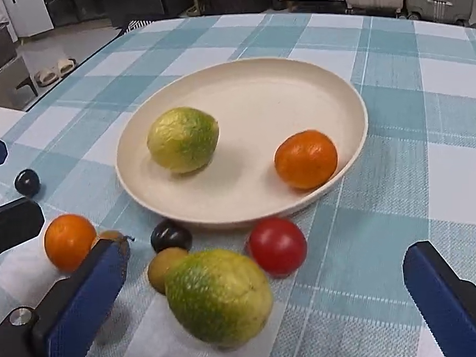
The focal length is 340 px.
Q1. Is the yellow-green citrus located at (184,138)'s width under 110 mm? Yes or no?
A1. yes

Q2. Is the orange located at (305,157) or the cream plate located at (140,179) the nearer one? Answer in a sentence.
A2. The orange located at (305,157) and the cream plate located at (140,179) differ in depth, and the closer of them is the orange.

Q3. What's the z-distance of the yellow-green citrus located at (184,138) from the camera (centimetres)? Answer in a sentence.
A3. In camera coordinates, the yellow-green citrus located at (184,138) has a depth of 24.1 cm.

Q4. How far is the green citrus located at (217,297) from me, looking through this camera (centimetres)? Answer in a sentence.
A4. The camera sees the green citrus located at (217,297) at a depth of 14.0 cm.

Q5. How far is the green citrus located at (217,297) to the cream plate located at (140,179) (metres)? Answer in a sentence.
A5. The Euclidean distance from the green citrus located at (217,297) to the cream plate located at (140,179) measures 0.150 m.

